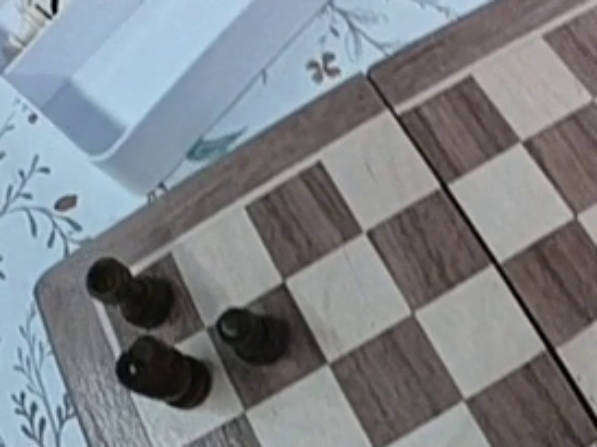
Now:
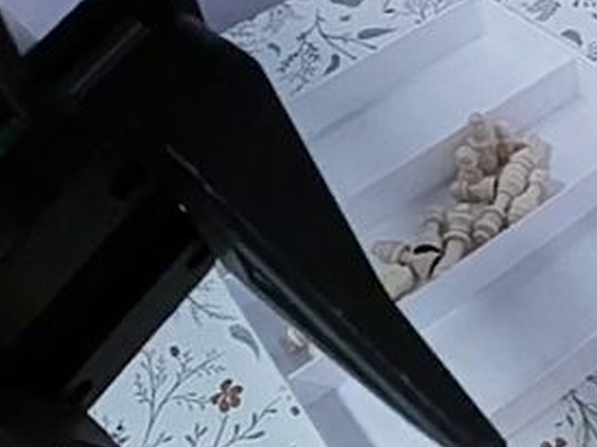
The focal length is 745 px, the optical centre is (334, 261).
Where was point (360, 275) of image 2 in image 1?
moved
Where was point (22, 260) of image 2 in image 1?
moved
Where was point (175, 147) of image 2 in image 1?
moved
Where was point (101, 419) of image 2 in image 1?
out of view
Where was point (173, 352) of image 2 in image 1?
out of view
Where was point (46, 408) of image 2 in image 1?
moved
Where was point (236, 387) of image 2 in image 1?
out of view
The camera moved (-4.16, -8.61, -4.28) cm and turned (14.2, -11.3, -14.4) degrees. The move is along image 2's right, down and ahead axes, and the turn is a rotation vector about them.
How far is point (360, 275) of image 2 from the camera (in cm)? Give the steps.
Same point in image 1: it moved, so can't triangulate
Depth by eye ≈ 11.3 cm
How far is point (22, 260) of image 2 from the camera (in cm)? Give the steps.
Same point in image 1: it moved, so can't triangulate
Depth by eye ≈ 10.9 cm
